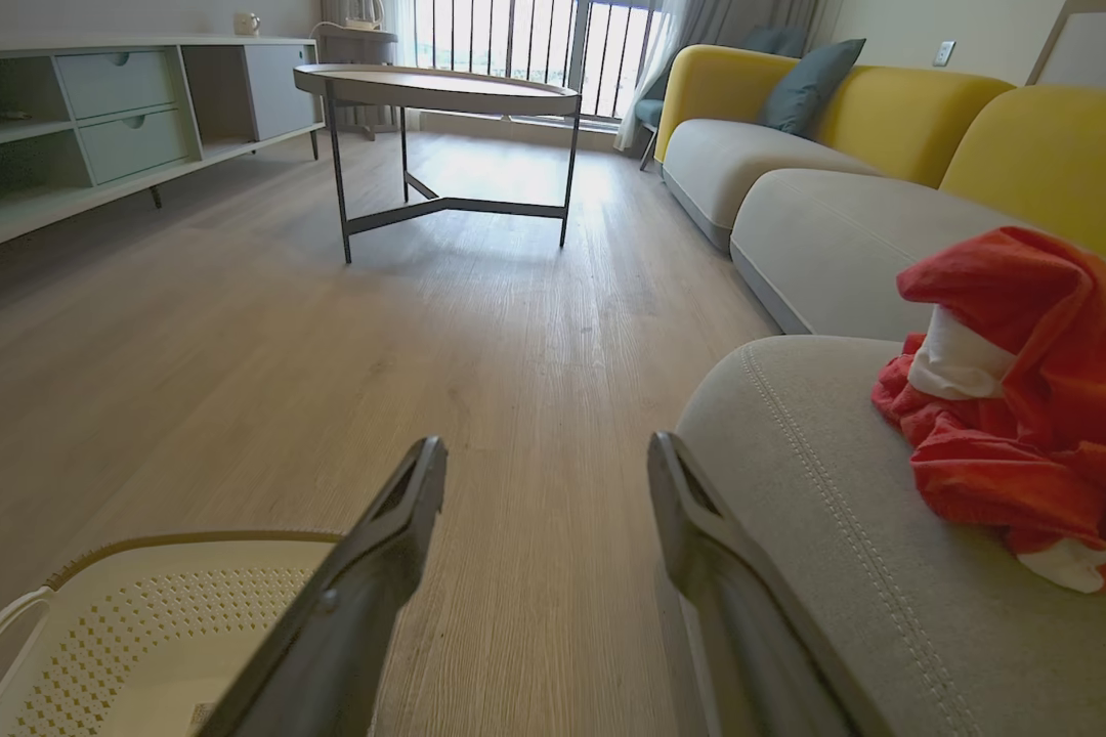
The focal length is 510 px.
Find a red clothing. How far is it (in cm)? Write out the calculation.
Pixel: (1045, 408)
Edges: (1034, 230), (1034, 569)
Apparent span = 569 - 230 = 339 px
Physical span ≈ 18.2 cm
Distance from the camera = focal length · physical span / apparent span = 510 · 18.2 / 339 = 27.4 cm
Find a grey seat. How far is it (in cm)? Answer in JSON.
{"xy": [841, 531], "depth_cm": 31.9}
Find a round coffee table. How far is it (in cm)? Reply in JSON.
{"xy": [435, 86], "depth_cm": 127.8}
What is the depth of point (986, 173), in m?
1.356
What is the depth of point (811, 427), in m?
0.386
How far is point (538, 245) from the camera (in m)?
1.719
